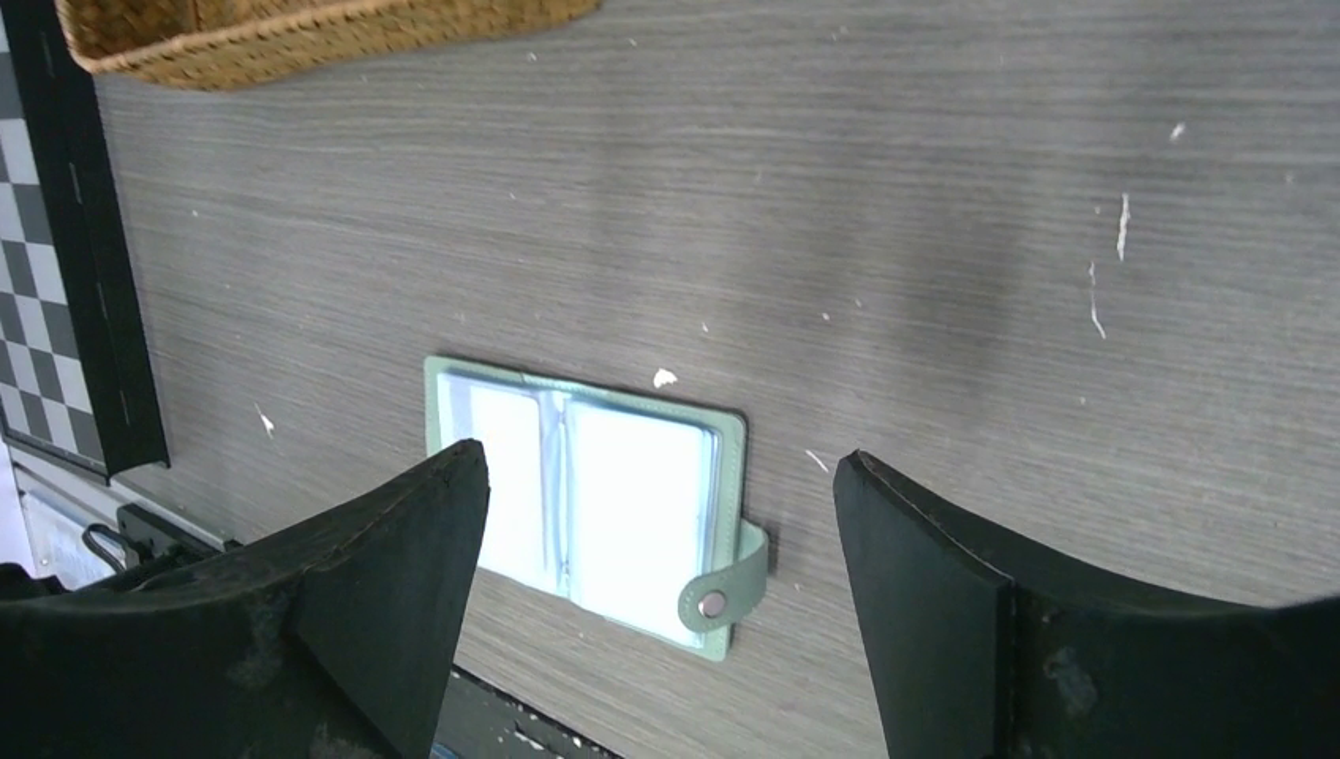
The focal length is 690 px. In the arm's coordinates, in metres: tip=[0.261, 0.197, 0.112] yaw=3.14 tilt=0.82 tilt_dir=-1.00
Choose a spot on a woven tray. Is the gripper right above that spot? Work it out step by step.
Woven tray: at (184, 43)
Where the gripper would land: (813, 375)
Error right in the picture ≈ -0.241 m
Error up in the picture ≈ 0.120 m
Picture right, in the arm's axes = (cos(yaw), sin(yaw)) = (cos(3.14), sin(3.14)) = (-1.000, 0.002)
Picture up, in the arm's axes = (-sin(yaw), cos(yaw)) = (-0.002, -1.000)
Move = error right * picture right + error up * picture up = -0.241 * (-1.000, 0.002) + 0.120 * (-0.002, -1.000) = (0.241, -0.120) m
Goal = tip + move = (0.261, 0.197) + (0.241, -0.120) = (0.502, 0.077) m
Length of the move = sqrt(0.241^2 + (-0.120)^2) = 0.269 m
Lined up (within 0.02 m)? 0.269 >= 0.02, so no
